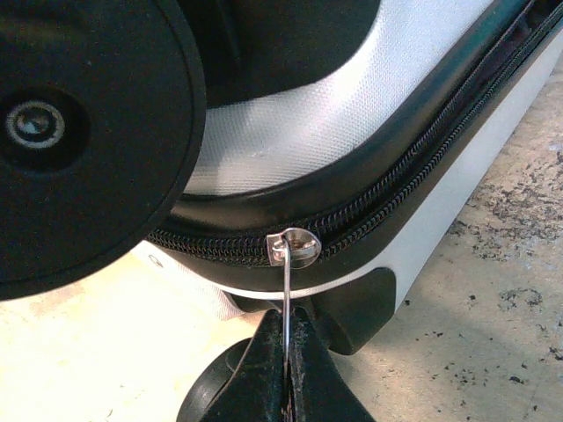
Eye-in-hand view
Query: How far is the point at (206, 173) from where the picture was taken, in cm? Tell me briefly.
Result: In this image, the depth of the point at (206, 173) is roughly 9.9 cm.
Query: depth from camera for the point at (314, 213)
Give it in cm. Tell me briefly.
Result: Along the camera's viewing axis, the point at (314, 213) is 10.9 cm out.
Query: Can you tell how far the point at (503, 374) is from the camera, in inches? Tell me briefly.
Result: The camera is separated from the point at (503, 374) by 6.7 in.
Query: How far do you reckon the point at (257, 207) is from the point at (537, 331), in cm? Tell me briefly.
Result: The straight-line distance between the point at (257, 207) and the point at (537, 331) is 17.5 cm.
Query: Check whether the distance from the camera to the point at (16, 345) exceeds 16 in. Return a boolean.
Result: false
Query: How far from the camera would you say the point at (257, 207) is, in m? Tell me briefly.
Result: The point at (257, 207) is at a depth of 0.103 m.
